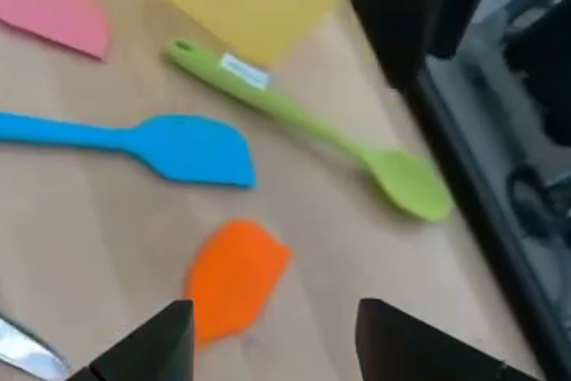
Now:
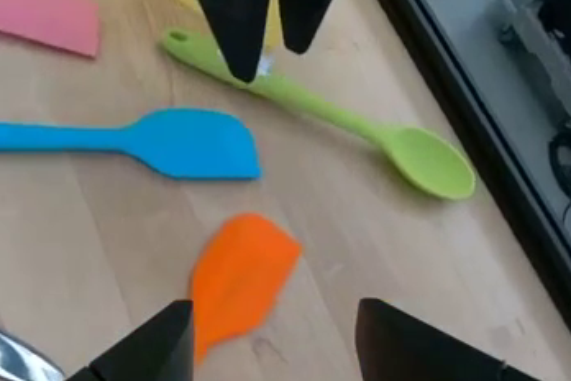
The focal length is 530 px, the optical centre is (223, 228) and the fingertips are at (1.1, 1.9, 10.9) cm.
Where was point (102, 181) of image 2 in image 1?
[106, 178]
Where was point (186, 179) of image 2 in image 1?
[185, 182]
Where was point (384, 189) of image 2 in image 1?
[367, 207]
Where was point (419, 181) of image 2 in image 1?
[400, 201]
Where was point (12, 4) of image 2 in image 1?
[27, 1]
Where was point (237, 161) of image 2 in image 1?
[234, 169]
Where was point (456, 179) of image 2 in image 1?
[434, 202]
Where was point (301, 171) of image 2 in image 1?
[292, 182]
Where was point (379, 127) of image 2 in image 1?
[366, 147]
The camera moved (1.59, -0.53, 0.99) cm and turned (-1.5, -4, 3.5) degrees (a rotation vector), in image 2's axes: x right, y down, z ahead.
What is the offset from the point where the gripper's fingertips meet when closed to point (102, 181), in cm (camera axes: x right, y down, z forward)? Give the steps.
In image 1: (106, 178)
Lens distortion: small
Corrected for the turn = (106, 178) rotated by (1.5, 4, -3.5) degrees = (141, 171)
Parallax in x = 141 - 102 = 39 px
Pixels from centre = 141 - 223 = -82 px
Depth = (focal length · move right - pixels from centre · move ahead) / parallax = (530 · 1.59 - (-82) · 0.99) / 39 = (842.7 - (-81.18)) / 39 = 923.88 / 39 = 23.7 cm
Right of the camera = (x - centre x) · depth / focal length = (102 - 223) · 23.7 / 530 = -5.4 cm
Down from the camera = (y - centre y) · depth / focal length = (181 - 228) · 23.7 / 530 = -2.1 cm
From the fingertips = (right, down, depth) - fingertips = (-5.4, -2.1, 23.7) - (1.1, 1.9, 10.9) = (-6.5, -4.0, 12.8) cm
Is that point where the fingertips would close? no
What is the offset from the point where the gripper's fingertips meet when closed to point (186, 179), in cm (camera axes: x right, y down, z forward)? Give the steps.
In image 1: (185, 182)
Lens distortion: small
Corrected for the turn = (185, 182) rotated by (1.5, 4, -3.5) degrees = (219, 169)
Parallax in x = 219 - 186 = 33 px
Pixels from centre = 219 - 223 = -4 px
Depth = (focal length · move right - pixels from centre · move ahead) / parallax = (530 · 1.59 - (-4) · 0.99) / 33 = (842.7 - (-3.96)) / 33 = 846.66 / 33 = 25.7 cm
Right of the camera = (x - centre x) · depth / focal length = (186 - 223) · 25.7 / 530 = -1.8 cm
Down from the camera = (y - centre y) · depth / focal length = (179 - 228) · 25.7 / 530 = -2.4 cm
From the fingertips = (right, down, depth) - fingertips = (-1.8, -2.4, 25.7) - (1.1, 1.9, 10.9) = (-2.9, -4.3, 14.8) cm
Is that point where the fingertips would close? no
